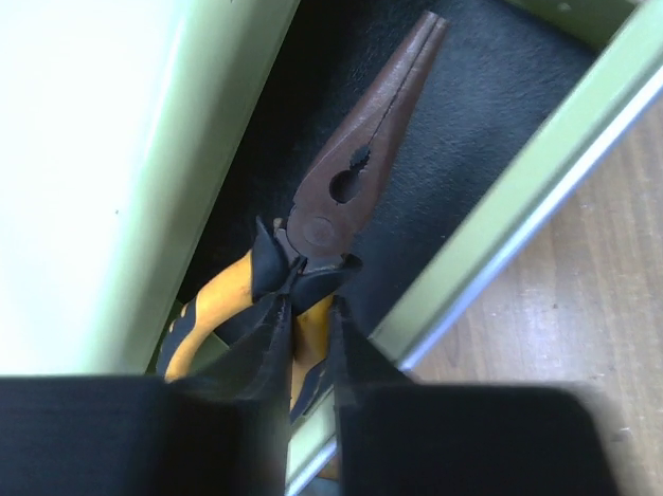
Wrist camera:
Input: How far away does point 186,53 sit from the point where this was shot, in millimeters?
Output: Its depth is about 107 mm.
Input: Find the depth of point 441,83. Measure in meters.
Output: 0.175 m.
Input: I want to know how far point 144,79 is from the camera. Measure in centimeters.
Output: Depth: 11.1 cm.
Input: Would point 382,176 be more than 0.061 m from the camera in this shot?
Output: yes
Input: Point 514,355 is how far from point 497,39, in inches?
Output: Somewhere around 7.4 in.
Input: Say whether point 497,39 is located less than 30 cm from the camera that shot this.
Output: yes
